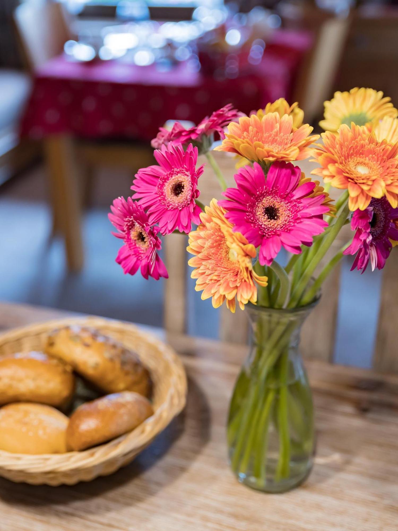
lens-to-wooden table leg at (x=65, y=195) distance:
11 feet
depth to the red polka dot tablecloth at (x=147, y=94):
10 feet
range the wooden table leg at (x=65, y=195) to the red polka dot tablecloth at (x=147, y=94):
2 feet
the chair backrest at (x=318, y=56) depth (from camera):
10 feet
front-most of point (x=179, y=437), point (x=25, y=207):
Point (x=179, y=437)
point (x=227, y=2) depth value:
15 feet
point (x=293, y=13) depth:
13 feet
